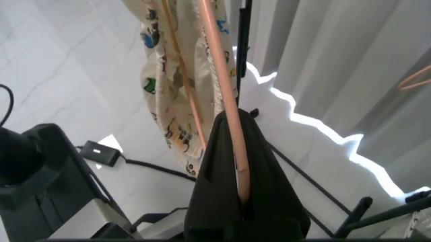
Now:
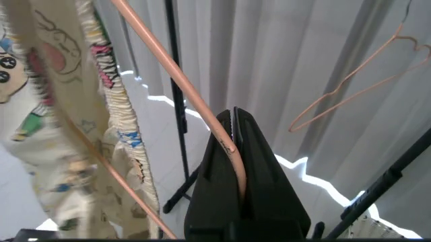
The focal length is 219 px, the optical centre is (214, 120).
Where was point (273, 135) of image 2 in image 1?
[330, 104]
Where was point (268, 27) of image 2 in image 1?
out of view
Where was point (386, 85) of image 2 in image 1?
out of view
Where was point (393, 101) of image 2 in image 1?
out of view
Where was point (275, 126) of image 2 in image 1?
[336, 95]
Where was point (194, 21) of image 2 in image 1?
out of view
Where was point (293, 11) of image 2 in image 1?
out of view
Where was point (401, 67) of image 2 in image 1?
out of view
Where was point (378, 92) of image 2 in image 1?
out of view
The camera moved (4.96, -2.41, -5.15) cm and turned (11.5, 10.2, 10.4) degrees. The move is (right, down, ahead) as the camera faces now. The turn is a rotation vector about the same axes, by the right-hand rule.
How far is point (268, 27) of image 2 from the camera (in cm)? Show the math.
Same point in image 1: out of view, so can't triangulate
Depth by eye ≈ 95.3 cm
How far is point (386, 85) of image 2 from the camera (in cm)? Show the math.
Same point in image 1: out of view, so can't triangulate
Depth by eye ≈ 79.5 cm
